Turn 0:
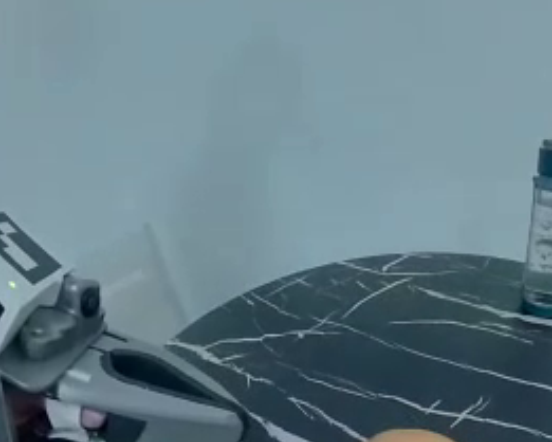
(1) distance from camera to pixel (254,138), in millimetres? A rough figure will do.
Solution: 855 millimeters
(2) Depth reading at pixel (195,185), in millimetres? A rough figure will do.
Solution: 948 millimeters
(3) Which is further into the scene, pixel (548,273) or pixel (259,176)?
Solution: pixel (259,176)
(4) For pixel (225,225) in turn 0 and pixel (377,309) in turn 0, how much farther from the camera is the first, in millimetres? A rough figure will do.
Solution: 475 millimeters
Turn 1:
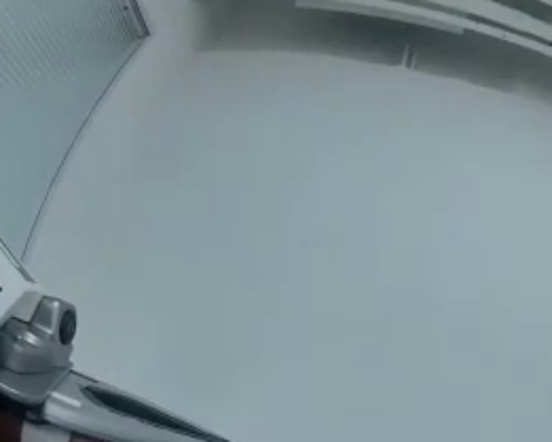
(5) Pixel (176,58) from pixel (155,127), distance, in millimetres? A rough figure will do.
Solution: 450 millimeters
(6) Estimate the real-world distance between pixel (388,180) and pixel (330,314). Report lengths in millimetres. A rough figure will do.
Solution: 577 millimeters
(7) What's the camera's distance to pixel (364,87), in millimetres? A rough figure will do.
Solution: 1518 millimeters
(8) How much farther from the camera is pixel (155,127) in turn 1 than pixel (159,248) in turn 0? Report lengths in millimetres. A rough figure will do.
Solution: 578 millimeters
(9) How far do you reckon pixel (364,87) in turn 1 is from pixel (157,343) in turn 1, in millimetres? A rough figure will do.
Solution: 1380 millimeters
